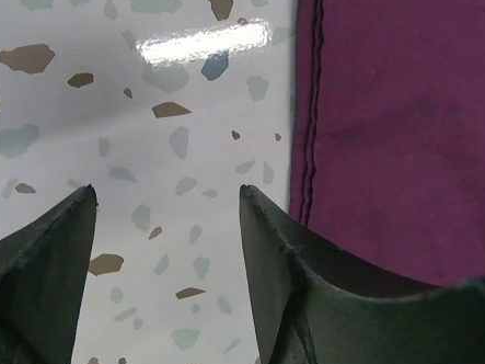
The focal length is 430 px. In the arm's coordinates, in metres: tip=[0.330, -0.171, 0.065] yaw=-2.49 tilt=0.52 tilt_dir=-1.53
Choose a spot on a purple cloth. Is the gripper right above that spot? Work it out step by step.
Purple cloth: pixel (424, 144)
Where the gripper would land: (135, 128)
Offset right in the image ≈ 0.177 m
Offset up in the image ≈ -0.035 m
Image right, in the arm's axes = (cos(yaw), sin(yaw)) = (cos(-2.49), sin(-2.49)) = (-0.795, -0.606)
Image up, in the arm's axes = (-sin(yaw), cos(yaw)) = (0.606, -0.795)
Move = offset right × image right + offset up × image up = 0.177 × (-0.795, -0.606) + (-0.035) × (0.606, -0.795) = (-0.162, -0.079) m
New position = tip + move = (0.330, -0.171) + (-0.162, -0.079) = (0.168, -0.250) m
Length of the move = √((-0.162)² + (-0.079)²) = 0.180 m
Lined up (within 0.02 m)? 0.180 ≥ 0.02, so no
